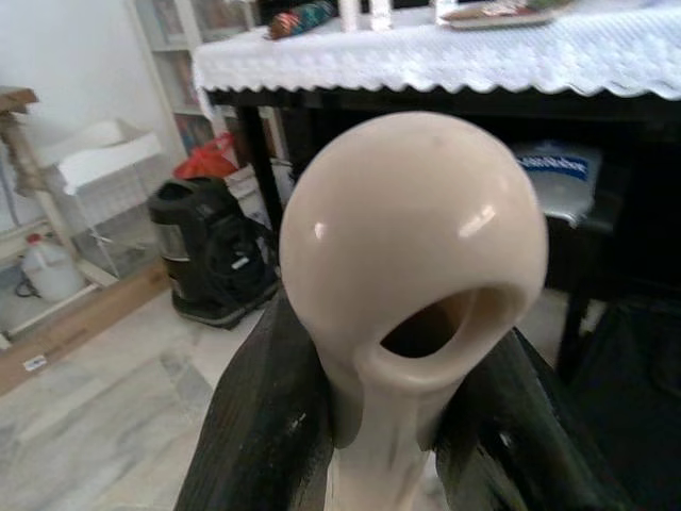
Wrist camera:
The image puts pixel <253, 60> at a depth of 41.5 in.
The camera sees pixel <578, 103> at a depth of 28.0 in.
Pixel <81, 438> and pixel <379, 383> differ in depth, and the closer of them is pixel <379, 383>.
The depth of pixel <166, 421> is 41.4 in.
